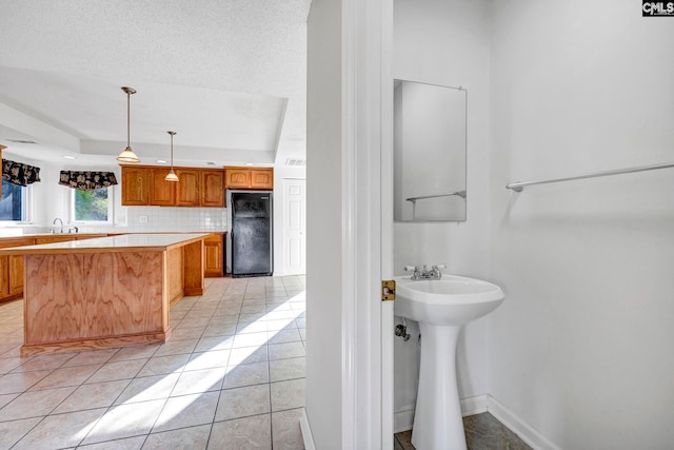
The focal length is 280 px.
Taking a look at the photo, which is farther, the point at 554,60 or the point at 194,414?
the point at 194,414

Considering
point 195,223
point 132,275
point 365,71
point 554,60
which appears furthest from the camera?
point 195,223

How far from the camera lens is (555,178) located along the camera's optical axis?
1284 mm

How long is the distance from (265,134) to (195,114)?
1.05 m

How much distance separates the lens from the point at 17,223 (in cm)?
472

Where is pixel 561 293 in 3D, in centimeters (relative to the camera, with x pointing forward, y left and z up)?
(130, -103, -31)

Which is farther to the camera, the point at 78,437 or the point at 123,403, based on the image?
the point at 123,403

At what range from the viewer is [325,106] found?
115 cm

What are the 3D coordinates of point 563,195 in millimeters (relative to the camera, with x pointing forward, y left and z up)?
(1293, -1030, 134)

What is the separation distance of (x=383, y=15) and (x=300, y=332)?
2.72 metres

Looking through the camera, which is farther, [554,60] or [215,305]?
[215,305]

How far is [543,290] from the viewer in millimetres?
1380

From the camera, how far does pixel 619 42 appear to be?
1.10 meters

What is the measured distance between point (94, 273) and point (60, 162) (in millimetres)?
4211

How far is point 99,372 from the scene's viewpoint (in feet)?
6.91

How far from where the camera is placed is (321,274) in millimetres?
1223

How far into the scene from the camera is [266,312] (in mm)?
3494

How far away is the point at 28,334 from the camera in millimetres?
2363

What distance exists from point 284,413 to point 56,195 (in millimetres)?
6379

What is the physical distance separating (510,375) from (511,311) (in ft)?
1.13

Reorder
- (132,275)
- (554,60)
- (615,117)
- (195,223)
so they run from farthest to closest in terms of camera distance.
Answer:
(195,223) → (132,275) → (554,60) → (615,117)

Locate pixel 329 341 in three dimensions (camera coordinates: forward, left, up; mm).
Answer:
(1096, 30, -450)

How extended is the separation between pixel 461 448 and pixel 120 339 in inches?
109
